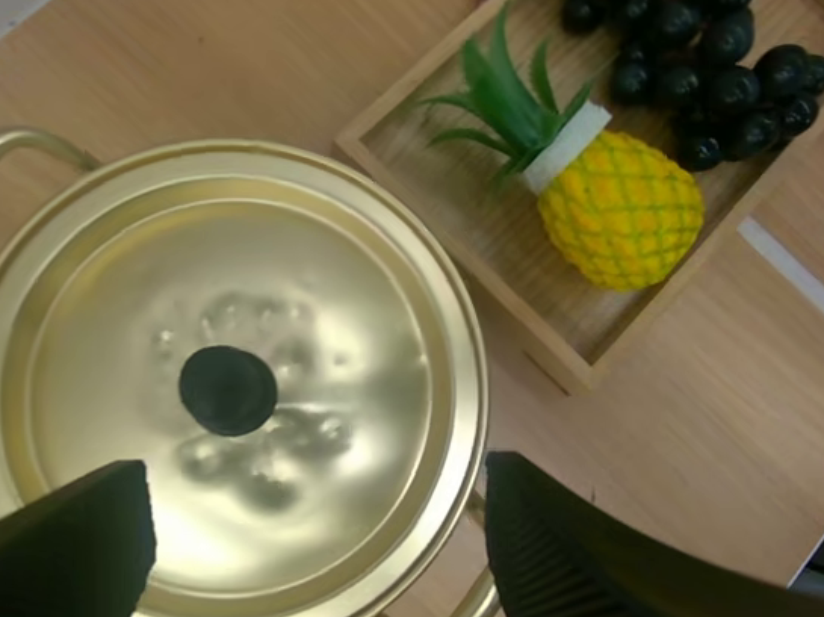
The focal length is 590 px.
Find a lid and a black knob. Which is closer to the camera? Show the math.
Lid: pixel (346, 337), depth ≈ 19.9 cm
Black knob: pixel (227, 389), depth ≈ 16.6 cm
Compare the depths: 16.6 < 19.9
Closer to the camera: black knob
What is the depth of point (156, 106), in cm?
27.6
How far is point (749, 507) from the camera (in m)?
0.287
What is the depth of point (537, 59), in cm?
24.6
